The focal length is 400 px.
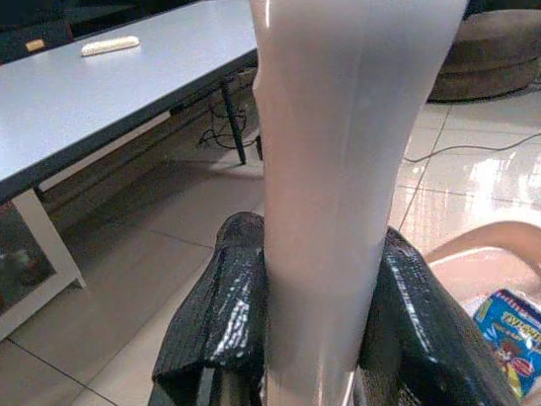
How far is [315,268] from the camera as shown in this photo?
0.214ft

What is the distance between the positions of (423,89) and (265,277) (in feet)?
0.125

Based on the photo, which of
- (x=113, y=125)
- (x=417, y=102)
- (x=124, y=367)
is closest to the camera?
(x=417, y=102)

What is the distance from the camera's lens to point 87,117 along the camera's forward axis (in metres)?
0.518

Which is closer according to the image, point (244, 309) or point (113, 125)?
point (244, 309)

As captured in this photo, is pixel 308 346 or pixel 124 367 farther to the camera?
pixel 124 367

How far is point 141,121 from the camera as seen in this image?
20.74 inches

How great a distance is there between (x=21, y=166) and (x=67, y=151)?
0.161 feet

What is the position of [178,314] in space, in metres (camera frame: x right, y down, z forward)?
(-0.015, 0.018, 0.064)

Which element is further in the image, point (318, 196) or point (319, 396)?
point (319, 396)

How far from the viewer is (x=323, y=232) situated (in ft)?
0.204

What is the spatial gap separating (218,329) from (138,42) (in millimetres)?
942

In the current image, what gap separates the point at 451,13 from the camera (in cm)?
5.8

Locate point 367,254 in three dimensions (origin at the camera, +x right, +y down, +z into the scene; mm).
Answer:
(16, 8, 66)

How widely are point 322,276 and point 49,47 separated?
1.291 m

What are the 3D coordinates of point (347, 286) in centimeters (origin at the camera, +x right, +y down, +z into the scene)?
(1.3, 1.4, 6.7)

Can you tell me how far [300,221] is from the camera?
0.063 metres

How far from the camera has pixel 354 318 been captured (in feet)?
0.237

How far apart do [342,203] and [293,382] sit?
4.5cm

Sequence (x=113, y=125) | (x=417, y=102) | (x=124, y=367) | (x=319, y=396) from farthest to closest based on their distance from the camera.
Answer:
(x=124, y=367), (x=113, y=125), (x=319, y=396), (x=417, y=102)

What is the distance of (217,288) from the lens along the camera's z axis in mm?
62

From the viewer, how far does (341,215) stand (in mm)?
61
